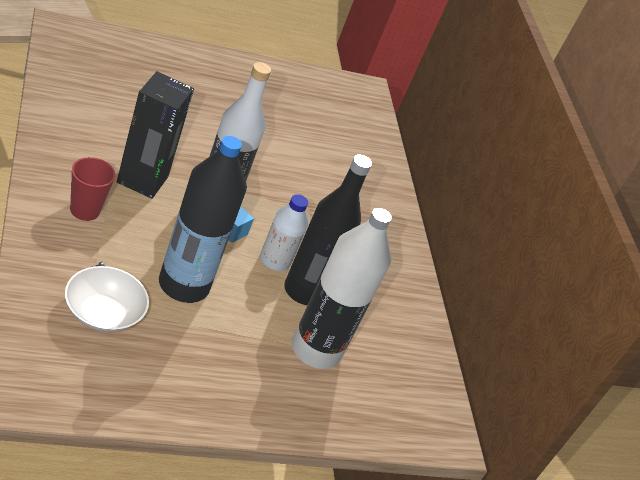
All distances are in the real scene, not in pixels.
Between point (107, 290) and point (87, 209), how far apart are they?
0.536ft

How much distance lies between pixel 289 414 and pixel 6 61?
2036mm

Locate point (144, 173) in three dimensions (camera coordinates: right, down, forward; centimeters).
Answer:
(-30.7, -11.6, 184.4)

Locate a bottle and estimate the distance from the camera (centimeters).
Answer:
(204,224), 160.8 centimeters

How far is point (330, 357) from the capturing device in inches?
66.93

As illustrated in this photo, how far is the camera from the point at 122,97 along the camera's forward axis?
2.053 metres

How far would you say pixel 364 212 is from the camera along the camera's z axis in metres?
2.037

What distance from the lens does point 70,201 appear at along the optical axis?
178.1 centimetres

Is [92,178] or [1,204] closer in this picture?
[92,178]

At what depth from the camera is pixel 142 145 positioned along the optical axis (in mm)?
1807

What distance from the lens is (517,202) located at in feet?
6.054

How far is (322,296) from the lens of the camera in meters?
1.629

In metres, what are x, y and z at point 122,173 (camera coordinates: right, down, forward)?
(-0.348, -0.117, 1.859)

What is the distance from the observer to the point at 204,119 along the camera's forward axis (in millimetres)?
2085

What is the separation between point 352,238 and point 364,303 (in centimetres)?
11.6

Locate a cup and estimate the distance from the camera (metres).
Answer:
(90, 187), 1.722 metres

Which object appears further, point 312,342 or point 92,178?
point 92,178

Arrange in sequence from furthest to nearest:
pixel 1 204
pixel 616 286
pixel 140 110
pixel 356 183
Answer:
pixel 1 204 > pixel 140 110 > pixel 356 183 > pixel 616 286

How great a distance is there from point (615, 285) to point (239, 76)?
100.9cm
